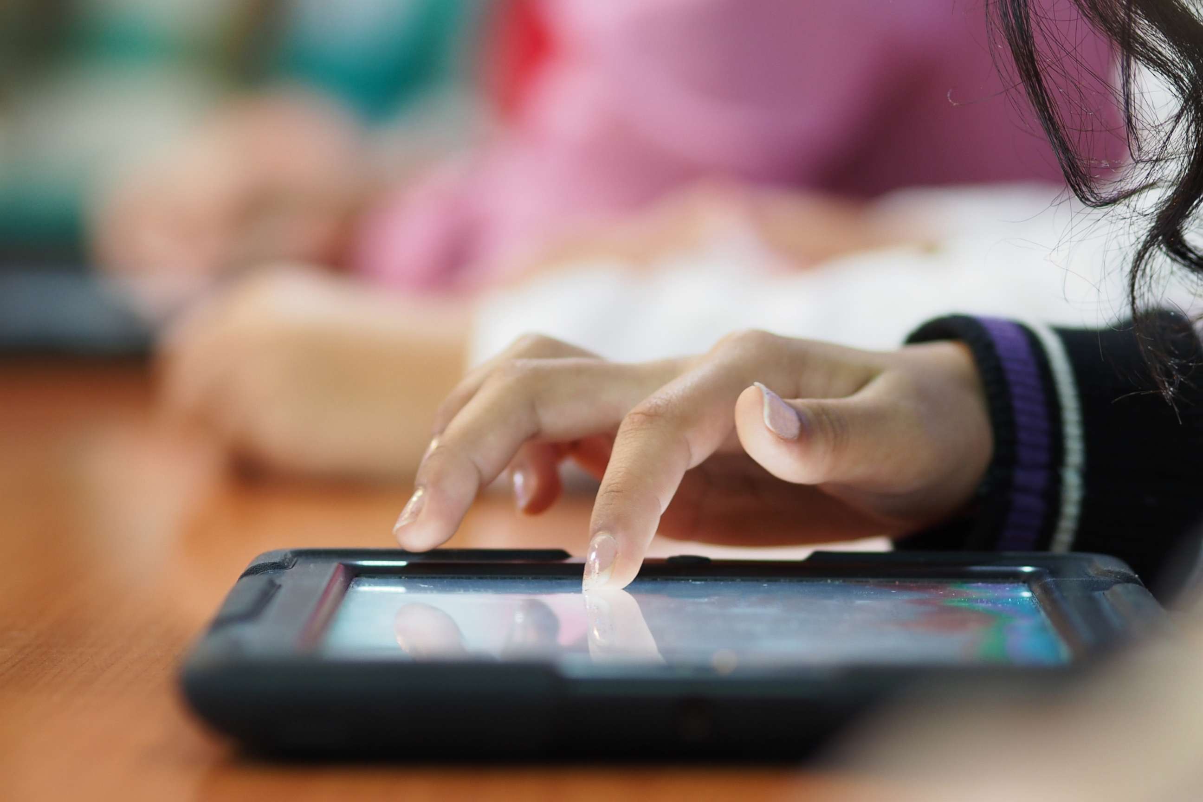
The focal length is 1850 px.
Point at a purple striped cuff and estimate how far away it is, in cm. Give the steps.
Position in the image: (1026, 436)
Edges: (1017, 325), (1031, 548)
Span in the image = √((1031 − 1017)² + (548 − 325)²) = 223 px
True span ≈ 6.0 cm
Depth = focal length × true span ÷ span in the image = 1850 × 6.0 ÷ 223 = 49.8 cm
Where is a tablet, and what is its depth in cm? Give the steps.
Position in the image: (629, 650)
Edges: (182, 672), (1156, 622)
Span in the image = √((1156 − 182)² + (672 − 622)²) = 975 px
True span ≈ 20.1 cm
Depth = focal length × true span ÷ span in the image = 1850 × 20.1 ÷ 975 = 38.1 cm
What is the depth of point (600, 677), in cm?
36.4
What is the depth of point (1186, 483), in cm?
50.3
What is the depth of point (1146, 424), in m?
0.51
